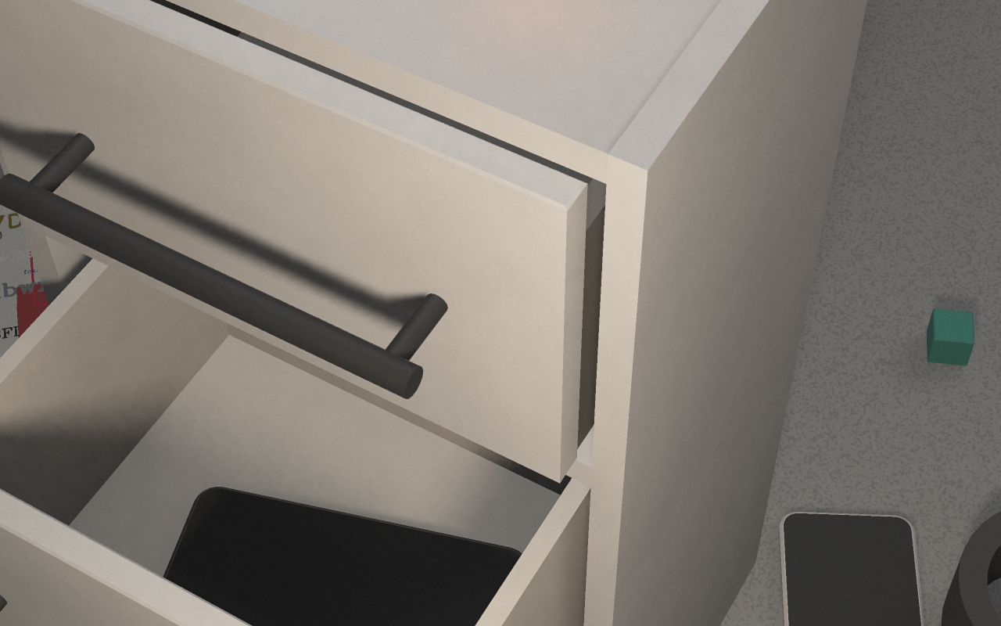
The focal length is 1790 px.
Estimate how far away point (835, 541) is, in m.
0.96
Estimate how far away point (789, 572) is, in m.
0.94
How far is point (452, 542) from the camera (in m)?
0.76
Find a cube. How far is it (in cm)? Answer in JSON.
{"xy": [950, 337], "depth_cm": 102.1}
